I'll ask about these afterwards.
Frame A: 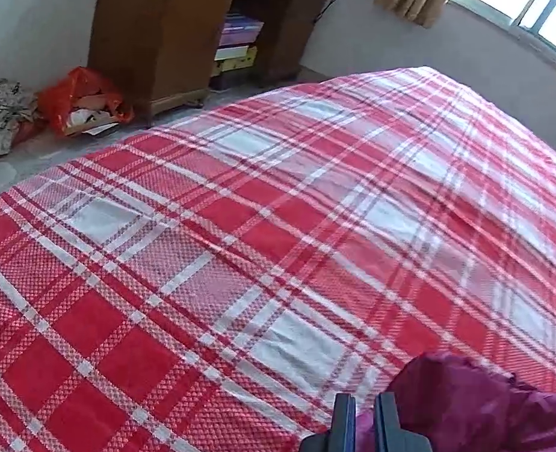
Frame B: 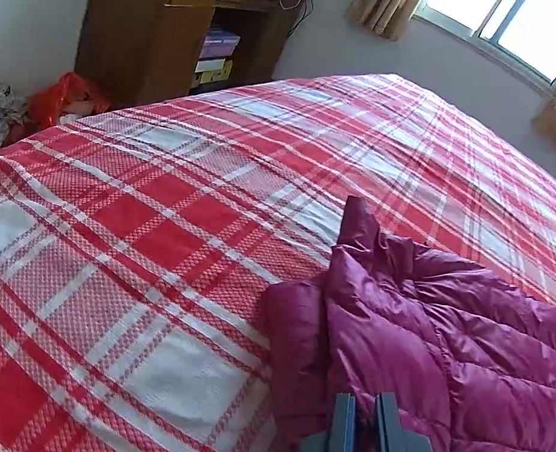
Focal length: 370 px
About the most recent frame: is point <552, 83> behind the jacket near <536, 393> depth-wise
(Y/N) Y.
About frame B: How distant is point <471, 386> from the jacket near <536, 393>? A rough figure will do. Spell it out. Two inches.
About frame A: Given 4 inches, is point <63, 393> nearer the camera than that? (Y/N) N.
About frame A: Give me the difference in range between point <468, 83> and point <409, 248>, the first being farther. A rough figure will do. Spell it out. Fifty-six inches.
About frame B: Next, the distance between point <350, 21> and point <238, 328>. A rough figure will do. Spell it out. Eighty-five inches.
